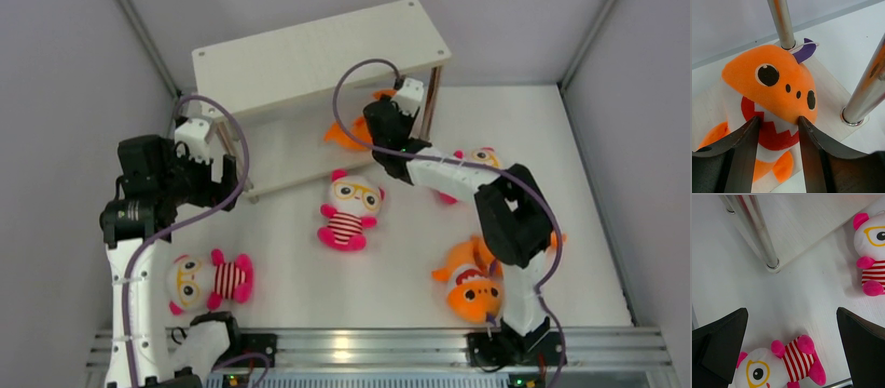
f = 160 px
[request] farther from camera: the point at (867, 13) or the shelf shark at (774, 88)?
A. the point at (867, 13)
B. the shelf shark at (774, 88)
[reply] A
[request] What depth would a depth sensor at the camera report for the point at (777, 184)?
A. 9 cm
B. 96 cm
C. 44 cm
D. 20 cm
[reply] D
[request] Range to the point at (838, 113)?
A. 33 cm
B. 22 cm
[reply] B
